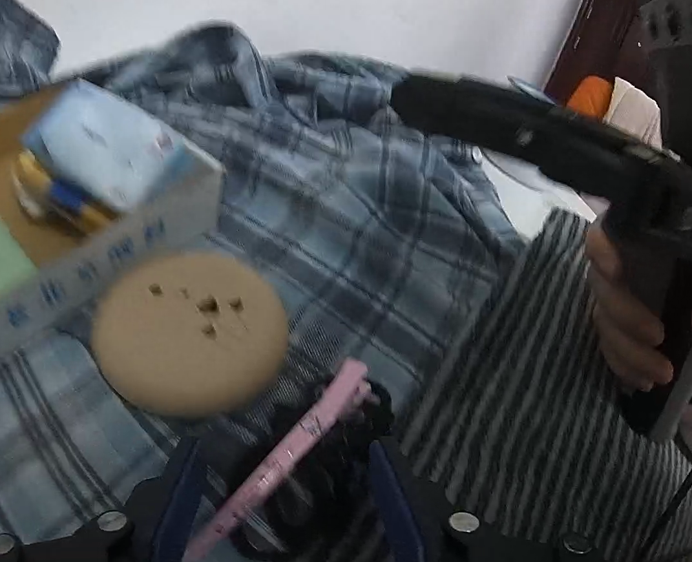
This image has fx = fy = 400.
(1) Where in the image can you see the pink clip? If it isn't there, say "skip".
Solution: (302, 437)
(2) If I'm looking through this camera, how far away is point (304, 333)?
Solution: 19.1 cm
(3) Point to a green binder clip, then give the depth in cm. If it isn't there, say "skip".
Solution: skip
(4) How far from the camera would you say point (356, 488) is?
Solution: 13.1 cm
